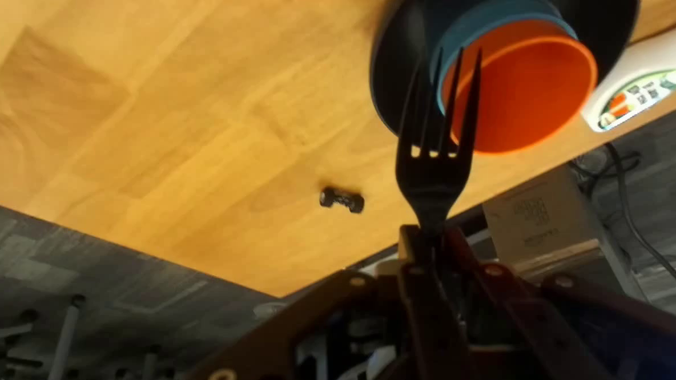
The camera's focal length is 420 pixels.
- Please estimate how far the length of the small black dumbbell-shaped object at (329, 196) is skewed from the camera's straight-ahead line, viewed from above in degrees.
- about 63 deg
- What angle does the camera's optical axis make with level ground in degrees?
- about 38 deg
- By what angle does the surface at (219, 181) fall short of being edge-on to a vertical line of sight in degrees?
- about 90 deg
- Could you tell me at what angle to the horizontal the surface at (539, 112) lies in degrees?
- about 79 deg
